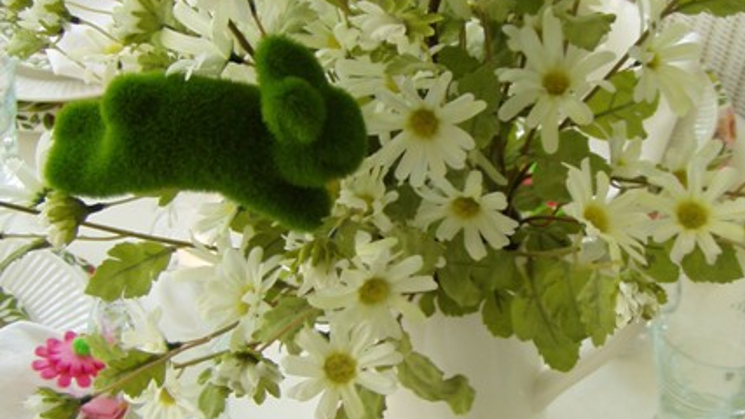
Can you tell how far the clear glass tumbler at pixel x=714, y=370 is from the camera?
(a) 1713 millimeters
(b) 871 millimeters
(b) 871 millimeters
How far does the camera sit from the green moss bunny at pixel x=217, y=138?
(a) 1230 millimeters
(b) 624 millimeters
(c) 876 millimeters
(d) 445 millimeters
(b) 624 millimeters
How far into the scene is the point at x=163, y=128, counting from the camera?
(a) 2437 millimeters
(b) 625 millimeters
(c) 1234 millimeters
(b) 625 millimeters
